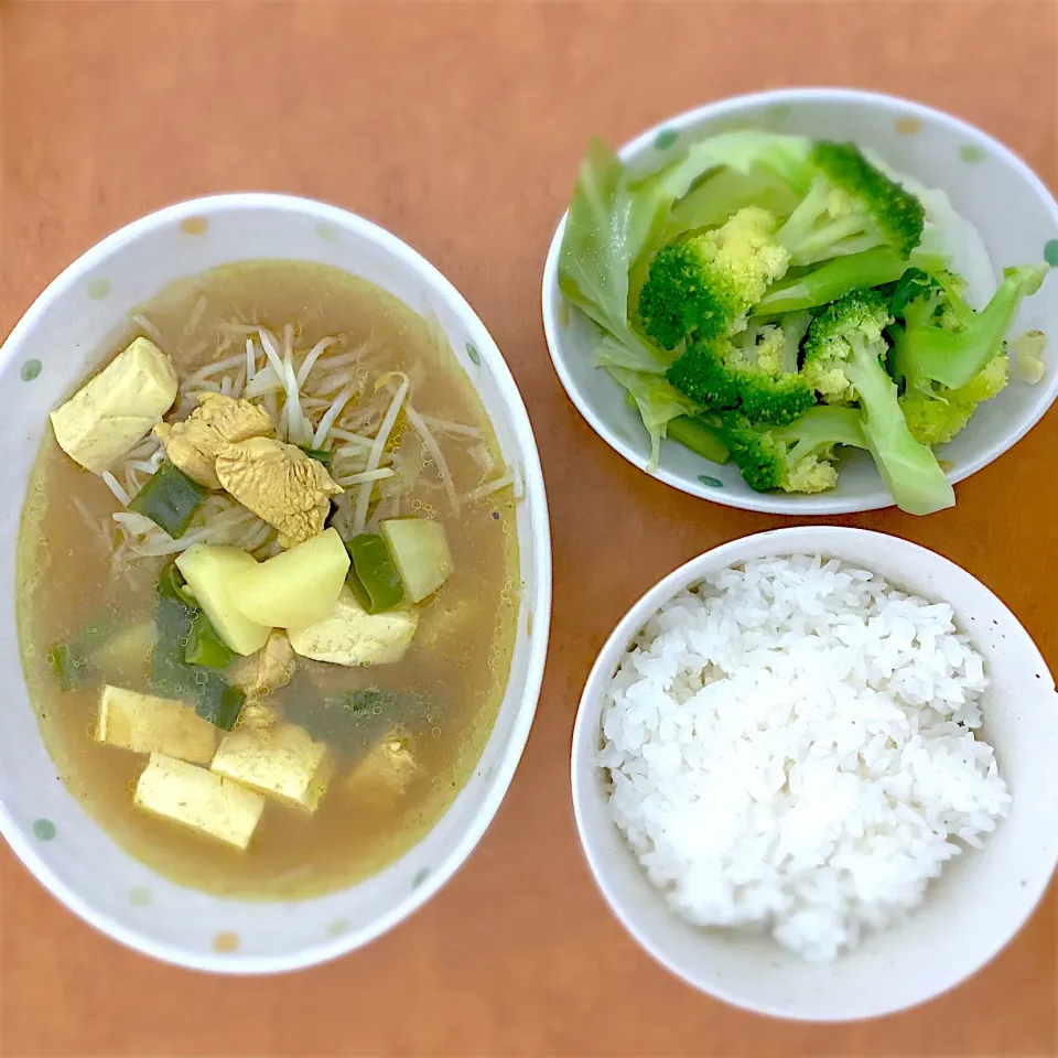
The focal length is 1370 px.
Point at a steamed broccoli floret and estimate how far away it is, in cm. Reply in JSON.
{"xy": [875, 396], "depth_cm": 33.1}
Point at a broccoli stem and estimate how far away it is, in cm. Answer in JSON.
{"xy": [895, 438], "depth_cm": 32.8}
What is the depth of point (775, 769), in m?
0.344
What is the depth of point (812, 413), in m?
0.341
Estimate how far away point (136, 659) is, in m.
0.362
